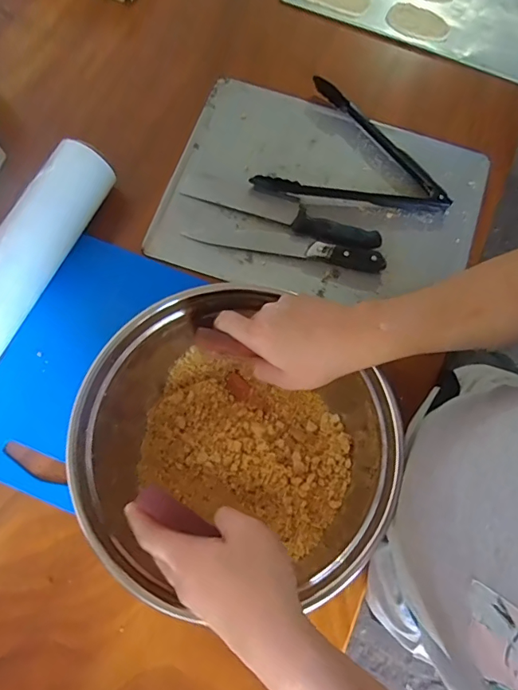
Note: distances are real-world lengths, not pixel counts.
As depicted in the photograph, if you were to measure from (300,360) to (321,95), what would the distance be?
1.818ft

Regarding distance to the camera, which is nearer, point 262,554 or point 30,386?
point 262,554

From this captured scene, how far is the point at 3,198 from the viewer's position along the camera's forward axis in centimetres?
68.7

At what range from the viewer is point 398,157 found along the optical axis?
0.692m

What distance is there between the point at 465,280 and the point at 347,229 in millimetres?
312

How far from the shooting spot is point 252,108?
0.721m

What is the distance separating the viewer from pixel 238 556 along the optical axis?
302mm

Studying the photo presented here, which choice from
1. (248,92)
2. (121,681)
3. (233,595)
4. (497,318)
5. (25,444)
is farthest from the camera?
(248,92)

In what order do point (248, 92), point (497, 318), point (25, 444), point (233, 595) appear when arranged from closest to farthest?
point (233, 595)
point (497, 318)
point (25, 444)
point (248, 92)

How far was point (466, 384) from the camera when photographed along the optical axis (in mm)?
595

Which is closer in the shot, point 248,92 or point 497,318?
point 497,318

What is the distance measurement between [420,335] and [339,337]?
0.207 ft

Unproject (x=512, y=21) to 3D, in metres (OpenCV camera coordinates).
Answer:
(0.464, -0.594, 0.829)

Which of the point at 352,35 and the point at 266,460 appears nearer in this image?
the point at 266,460

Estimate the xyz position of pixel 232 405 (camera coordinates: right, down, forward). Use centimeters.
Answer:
(-3.3, 7.4, 55.9)

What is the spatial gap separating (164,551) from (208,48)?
0.773 m

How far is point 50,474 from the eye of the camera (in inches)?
22.17

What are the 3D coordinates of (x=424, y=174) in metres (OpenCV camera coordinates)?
(0.251, -0.259, 0.686)

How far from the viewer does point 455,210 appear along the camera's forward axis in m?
0.675

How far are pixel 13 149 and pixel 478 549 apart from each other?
79.0 centimetres

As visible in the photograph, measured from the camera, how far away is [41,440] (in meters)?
0.577

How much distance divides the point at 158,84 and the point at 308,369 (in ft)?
1.883

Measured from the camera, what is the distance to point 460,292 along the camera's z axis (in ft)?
1.169
